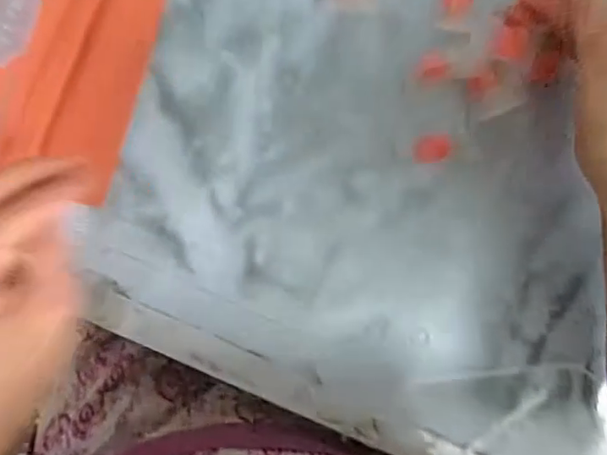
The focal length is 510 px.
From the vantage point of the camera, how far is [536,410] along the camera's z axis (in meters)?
0.391

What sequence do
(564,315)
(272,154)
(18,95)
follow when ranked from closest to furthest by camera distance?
(18,95)
(272,154)
(564,315)

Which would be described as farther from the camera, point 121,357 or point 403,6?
point 121,357

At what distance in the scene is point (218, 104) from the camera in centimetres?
35.1

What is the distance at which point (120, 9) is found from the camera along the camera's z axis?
31.9cm

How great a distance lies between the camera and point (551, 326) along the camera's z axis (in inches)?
15.51

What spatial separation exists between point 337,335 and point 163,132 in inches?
7.38

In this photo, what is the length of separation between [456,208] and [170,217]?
0.203m

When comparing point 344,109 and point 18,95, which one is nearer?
point 18,95

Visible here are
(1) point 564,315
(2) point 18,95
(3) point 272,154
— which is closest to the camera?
(2) point 18,95

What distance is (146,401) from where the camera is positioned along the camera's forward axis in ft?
1.327

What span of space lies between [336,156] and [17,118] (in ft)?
0.695

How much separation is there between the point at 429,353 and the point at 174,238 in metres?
0.198

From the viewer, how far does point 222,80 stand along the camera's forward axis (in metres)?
0.352

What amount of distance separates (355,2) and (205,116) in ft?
0.438

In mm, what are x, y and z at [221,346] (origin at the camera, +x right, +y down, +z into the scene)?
(-57, 82, 357)

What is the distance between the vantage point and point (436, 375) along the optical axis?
1.250 feet

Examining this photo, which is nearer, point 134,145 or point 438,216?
point 134,145

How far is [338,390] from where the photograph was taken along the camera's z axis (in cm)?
37.1

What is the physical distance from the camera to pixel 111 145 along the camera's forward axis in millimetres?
328

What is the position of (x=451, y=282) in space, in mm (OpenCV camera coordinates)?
(104, 38, 381)

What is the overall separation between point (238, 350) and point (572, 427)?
0.809 feet

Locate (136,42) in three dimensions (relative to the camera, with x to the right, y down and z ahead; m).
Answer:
(-0.112, -0.123, 0.327)
